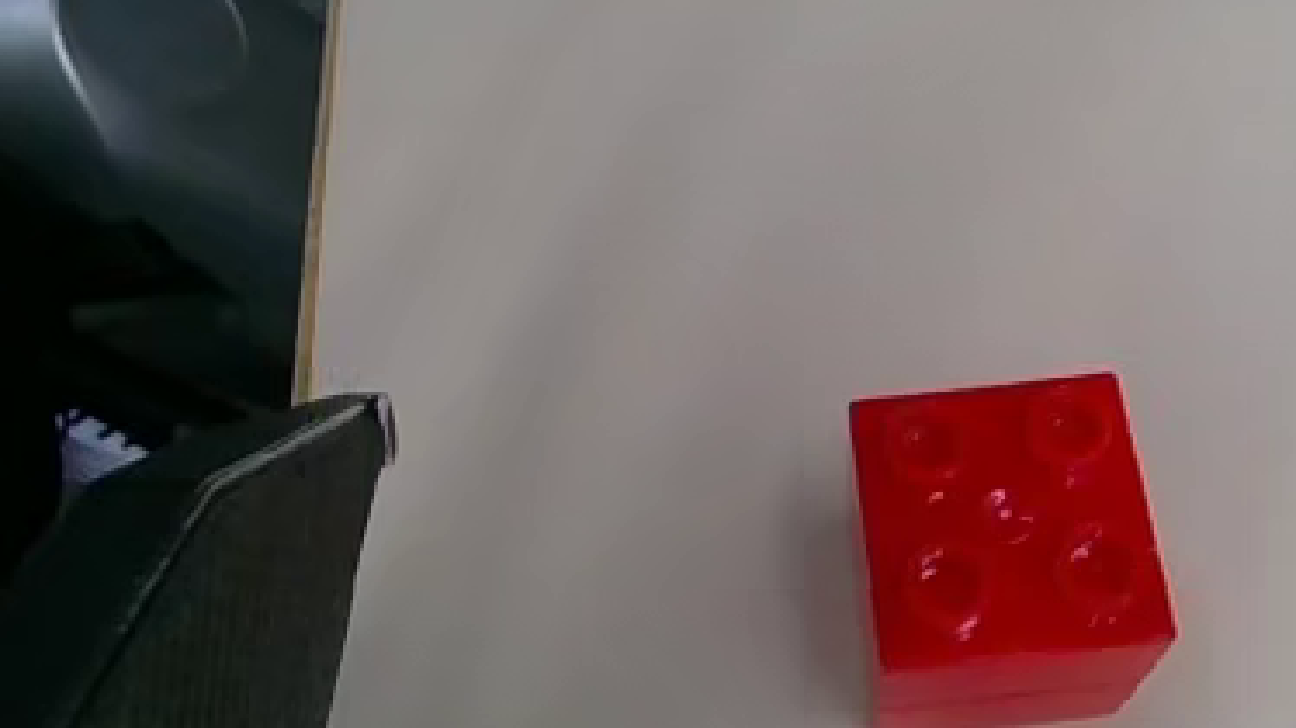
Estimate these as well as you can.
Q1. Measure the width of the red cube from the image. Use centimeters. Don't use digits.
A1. Three centimetres

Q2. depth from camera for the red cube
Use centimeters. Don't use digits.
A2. Fourteen centimetres

